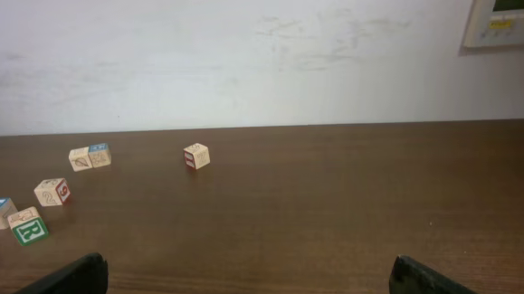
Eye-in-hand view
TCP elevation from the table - 0.172 m.
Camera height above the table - 0.249 m.
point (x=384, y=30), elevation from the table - 0.181 m.
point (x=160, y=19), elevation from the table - 0.223 m.
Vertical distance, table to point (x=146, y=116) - 0.031 m.
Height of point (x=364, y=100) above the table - 0.049 m.
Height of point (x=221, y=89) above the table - 0.084 m.
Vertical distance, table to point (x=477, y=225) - 0.000 m.
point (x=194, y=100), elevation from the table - 0.063 m.
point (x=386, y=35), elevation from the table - 0.173 m.
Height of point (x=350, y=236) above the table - 0.000 m.
